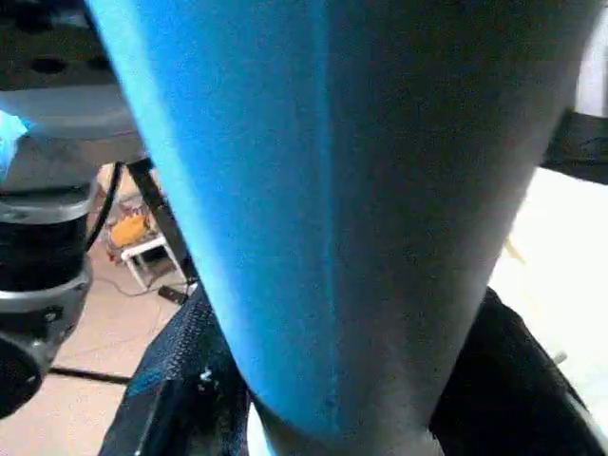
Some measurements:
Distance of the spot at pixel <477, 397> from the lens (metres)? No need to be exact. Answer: 0.07
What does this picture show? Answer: It shows a close-up of a smooth, tapered, blue-grey object between dark gripper parts, with robot arm parts and a tiled floor behind.
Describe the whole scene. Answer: A large, smooth, tapered object fills the middle of the view, lit blue on its left side and grey on its right, with dark gripper parts around its lower end. On the left are grey and black parts that look like a robot arm. Behind them is a pale tiled floor with a small white piece of furniture holding something orange-yellow, and a bright whitish surface is on the right.
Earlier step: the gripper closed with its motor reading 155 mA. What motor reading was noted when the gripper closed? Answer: 155 mA
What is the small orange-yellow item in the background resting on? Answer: A small white piece of furniture with legs
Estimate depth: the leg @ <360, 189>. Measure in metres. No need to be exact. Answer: 0.04
